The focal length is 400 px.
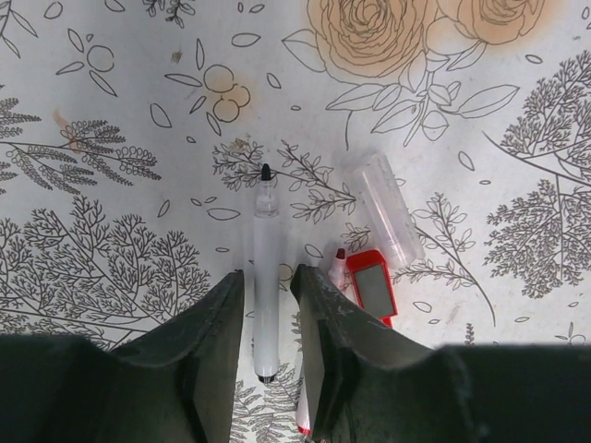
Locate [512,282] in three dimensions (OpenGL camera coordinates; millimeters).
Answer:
(86, -24, -161)

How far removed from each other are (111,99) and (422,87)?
0.330 feet

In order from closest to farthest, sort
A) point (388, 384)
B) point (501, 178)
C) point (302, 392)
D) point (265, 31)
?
point (388, 384) < point (265, 31) < point (501, 178) < point (302, 392)

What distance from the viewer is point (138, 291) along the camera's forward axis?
14.8 centimetres

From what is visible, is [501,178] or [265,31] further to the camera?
[501,178]

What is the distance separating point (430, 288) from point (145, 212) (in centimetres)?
11.2

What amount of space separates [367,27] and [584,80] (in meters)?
0.075

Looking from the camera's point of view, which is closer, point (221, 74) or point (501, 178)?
point (221, 74)

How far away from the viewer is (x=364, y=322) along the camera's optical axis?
8.9 cm

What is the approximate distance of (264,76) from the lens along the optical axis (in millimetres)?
126

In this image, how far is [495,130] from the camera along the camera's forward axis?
13.9 cm

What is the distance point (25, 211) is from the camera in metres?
0.134

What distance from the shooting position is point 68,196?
0.438 ft

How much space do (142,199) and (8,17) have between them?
0.217 feet

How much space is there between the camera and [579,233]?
6.11 inches

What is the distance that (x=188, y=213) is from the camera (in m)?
0.139

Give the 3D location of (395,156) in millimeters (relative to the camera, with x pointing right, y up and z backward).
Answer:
(34, 22, -139)
